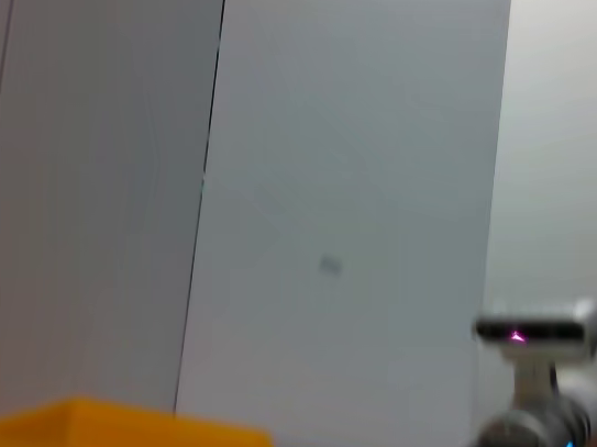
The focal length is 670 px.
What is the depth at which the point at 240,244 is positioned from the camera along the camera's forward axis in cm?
93.3

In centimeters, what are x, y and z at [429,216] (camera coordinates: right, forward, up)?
(17.0, 86.8, 0.9)

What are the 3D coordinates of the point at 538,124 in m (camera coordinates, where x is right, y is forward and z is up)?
(0.762, 2.128, 0.315)

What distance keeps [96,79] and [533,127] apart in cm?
173.1

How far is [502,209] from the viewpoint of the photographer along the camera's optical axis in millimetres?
2315

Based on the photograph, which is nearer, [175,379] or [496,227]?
[175,379]

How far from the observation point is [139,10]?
2.517 feet

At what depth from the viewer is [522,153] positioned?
2.144 m

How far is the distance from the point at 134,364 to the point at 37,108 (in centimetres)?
34.5

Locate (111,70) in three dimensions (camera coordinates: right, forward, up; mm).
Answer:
(-200, 725, 164)

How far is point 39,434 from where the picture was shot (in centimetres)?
54.4

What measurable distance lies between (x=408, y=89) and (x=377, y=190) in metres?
0.141

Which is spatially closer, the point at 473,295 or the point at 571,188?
the point at 473,295

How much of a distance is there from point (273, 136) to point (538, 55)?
1.470 metres

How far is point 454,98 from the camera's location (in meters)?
0.872

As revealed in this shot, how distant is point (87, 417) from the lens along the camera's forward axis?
0.580 meters

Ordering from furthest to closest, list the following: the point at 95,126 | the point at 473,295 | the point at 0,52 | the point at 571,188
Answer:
1. the point at 571,188
2. the point at 473,295
3. the point at 95,126
4. the point at 0,52

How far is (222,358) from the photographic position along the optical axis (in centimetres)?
92.9

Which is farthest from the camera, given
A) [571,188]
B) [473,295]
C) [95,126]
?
[571,188]

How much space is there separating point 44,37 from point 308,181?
398 millimetres

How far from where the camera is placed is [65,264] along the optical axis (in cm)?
67.8

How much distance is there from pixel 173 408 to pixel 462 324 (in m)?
0.409

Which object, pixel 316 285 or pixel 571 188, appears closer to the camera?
pixel 316 285
